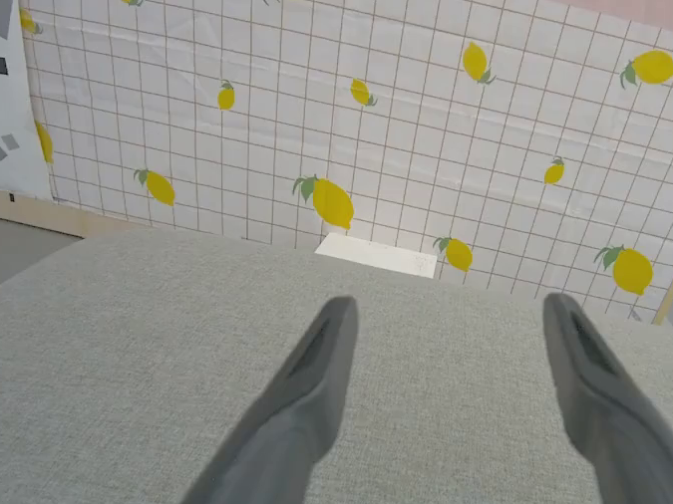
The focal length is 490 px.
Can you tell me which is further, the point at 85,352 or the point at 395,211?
the point at 395,211

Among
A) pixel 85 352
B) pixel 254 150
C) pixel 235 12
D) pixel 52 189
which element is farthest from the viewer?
pixel 52 189

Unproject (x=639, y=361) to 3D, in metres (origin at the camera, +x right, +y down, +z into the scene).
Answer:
(0.231, 0.083, 0.340)

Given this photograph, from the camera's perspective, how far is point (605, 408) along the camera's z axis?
0.289ft

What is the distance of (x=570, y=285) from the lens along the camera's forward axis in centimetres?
89.7

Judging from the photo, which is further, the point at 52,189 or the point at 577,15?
the point at 52,189

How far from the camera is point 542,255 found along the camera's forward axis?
2.929 ft

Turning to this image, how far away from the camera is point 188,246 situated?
0.458 metres

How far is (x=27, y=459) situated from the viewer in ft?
0.808

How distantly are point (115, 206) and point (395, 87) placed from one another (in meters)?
0.628

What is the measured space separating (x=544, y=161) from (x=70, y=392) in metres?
0.772

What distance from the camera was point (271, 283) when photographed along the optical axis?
40.7cm

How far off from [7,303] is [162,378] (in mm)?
143

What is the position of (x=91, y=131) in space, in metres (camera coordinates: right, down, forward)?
(-0.456, -0.226, 1.029)

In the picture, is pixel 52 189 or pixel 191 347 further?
pixel 52 189

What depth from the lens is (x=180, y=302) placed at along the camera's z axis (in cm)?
37.4

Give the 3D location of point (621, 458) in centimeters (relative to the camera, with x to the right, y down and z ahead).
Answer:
(5.2, 3.8, 8.1)

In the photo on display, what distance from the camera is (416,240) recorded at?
0.952m

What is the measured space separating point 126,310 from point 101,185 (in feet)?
2.642

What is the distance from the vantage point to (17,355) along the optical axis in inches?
12.37

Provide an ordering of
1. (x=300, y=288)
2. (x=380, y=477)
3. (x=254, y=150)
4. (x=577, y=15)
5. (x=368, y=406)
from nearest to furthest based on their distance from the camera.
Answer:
(x=380, y=477) < (x=368, y=406) < (x=300, y=288) < (x=577, y=15) < (x=254, y=150)

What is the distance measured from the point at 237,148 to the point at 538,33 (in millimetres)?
564

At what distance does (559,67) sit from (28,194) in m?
1.073
